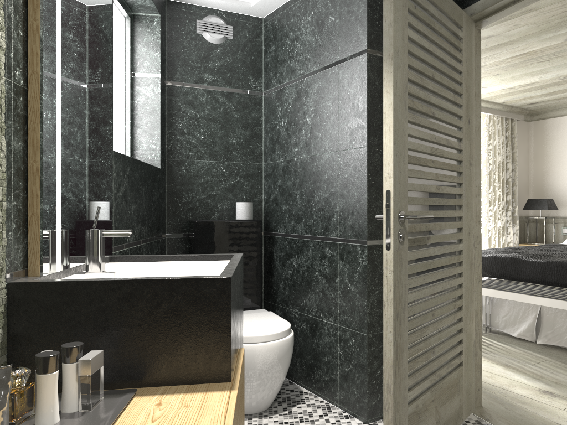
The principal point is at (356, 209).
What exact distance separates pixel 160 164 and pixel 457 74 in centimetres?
209

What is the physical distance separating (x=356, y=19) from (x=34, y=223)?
2.10 metres

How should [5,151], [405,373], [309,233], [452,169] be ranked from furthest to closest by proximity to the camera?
[309,233]
[452,169]
[405,373]
[5,151]

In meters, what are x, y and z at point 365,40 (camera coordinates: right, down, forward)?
(0.05, -0.99, 2.84)

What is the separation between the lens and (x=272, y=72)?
377 centimetres

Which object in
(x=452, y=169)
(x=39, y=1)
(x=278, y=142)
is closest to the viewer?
(x=39, y=1)

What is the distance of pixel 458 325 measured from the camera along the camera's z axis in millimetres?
2801

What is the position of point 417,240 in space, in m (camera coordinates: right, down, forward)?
(0.30, 0.15, 2.34)

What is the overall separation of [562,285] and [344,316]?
7.88ft

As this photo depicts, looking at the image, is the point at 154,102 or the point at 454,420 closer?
the point at 454,420

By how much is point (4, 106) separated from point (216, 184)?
2.37m

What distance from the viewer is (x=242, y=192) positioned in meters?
3.82

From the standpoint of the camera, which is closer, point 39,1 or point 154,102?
point 39,1

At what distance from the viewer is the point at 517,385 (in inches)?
136

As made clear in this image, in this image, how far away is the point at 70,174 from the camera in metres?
1.70

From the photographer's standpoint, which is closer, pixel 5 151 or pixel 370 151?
pixel 5 151

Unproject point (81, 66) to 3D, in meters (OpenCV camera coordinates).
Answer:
(-1.02, -0.53, 1.81)

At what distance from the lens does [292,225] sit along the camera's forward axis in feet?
11.6

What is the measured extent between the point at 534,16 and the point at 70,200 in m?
3.55

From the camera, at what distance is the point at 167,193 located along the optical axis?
3550 mm

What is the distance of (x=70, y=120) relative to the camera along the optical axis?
1700mm

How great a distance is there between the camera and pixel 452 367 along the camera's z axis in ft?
8.91

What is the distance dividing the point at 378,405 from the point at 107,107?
2161mm
